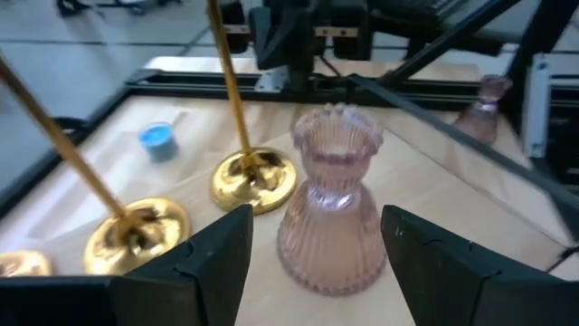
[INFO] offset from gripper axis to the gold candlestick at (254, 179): 38 mm to the left / 27 mm down
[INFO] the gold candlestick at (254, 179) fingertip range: 111 mm
